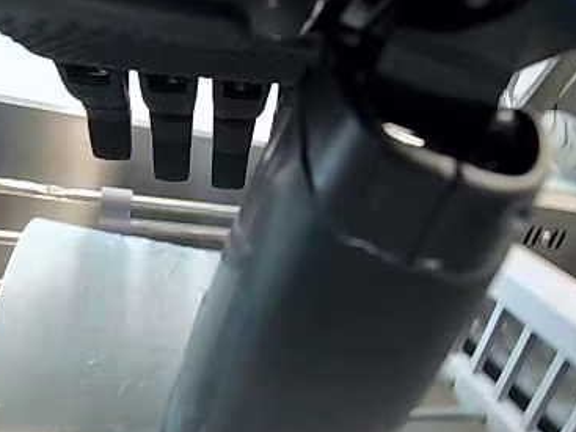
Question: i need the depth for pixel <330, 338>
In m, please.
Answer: 0.064 m

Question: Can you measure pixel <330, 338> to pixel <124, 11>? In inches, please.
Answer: 2.0 in

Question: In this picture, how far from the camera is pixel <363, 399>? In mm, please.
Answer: 71 mm

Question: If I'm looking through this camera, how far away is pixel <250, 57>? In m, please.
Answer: 0.069 m

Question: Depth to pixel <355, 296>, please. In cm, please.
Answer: 6.0 cm

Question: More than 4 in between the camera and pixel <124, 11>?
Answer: no

